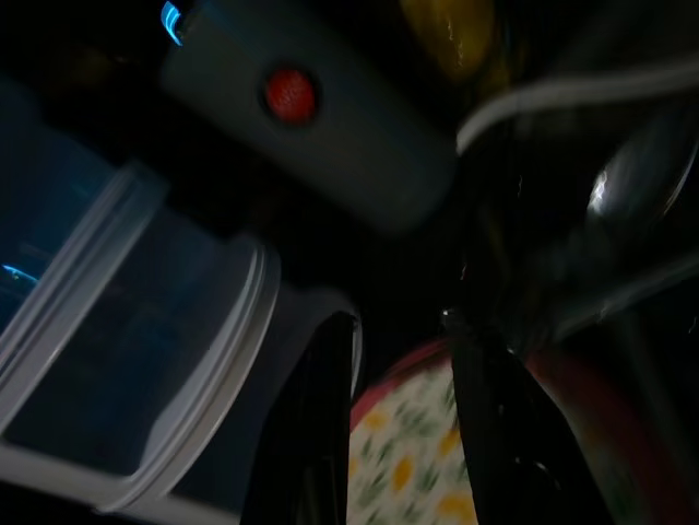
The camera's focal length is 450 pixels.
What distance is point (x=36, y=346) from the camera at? About 22.2 cm from the camera.
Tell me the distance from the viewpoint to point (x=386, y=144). Close to 36.2 cm.
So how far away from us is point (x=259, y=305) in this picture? Its depth is about 28.1 cm.
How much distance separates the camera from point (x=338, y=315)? About 10.2 cm.
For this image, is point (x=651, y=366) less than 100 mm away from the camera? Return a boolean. false
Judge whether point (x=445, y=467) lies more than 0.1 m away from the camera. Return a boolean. true
